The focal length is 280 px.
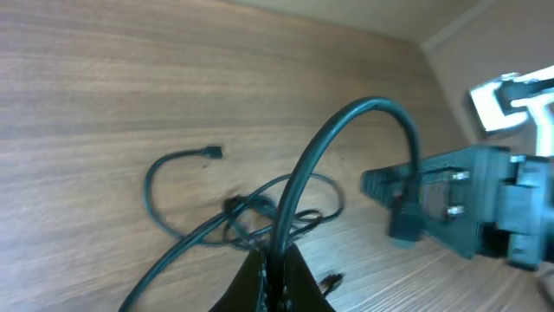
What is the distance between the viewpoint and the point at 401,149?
0.560m

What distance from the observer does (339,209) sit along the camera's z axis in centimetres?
42.3

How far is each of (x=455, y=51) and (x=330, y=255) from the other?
65.6 cm

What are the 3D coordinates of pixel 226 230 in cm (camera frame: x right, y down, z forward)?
(-6.0, 8.6, 32.6)

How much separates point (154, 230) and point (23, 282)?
10.4 cm

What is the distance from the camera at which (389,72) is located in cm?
64.5

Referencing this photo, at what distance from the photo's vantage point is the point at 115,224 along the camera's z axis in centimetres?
27.3

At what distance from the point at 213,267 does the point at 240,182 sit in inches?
4.13

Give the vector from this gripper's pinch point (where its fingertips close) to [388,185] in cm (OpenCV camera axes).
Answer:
(7.9, -1.3, 10.4)

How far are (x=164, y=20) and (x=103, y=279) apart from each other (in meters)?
0.331

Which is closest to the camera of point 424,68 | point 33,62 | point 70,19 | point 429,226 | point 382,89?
point 429,226

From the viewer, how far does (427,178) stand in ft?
0.612

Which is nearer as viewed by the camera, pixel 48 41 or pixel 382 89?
pixel 48 41

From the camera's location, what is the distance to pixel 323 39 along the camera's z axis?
562 millimetres

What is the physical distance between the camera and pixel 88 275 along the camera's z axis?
249 millimetres

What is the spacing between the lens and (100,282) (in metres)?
0.251

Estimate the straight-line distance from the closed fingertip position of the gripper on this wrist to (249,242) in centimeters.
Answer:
25.1

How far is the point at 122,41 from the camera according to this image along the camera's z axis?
34.7 cm

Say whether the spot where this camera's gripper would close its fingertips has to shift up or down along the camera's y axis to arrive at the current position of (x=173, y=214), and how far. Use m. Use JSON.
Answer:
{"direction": "down", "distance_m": 0.029}

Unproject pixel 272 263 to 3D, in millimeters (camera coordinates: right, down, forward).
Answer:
(-2, 32, 84)

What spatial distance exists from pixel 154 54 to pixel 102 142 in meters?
0.139

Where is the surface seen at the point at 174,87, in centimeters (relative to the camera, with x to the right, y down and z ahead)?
(-13.3, -8.9, 36.0)

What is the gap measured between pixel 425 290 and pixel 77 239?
1.600ft

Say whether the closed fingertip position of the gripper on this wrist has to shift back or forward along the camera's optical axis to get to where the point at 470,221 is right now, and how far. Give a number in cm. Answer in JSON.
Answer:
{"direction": "forward", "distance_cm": 6.5}

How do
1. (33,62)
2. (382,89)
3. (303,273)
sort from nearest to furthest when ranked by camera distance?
(303,273) → (33,62) → (382,89)

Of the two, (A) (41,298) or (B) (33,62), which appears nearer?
(A) (41,298)

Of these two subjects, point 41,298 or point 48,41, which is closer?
point 41,298
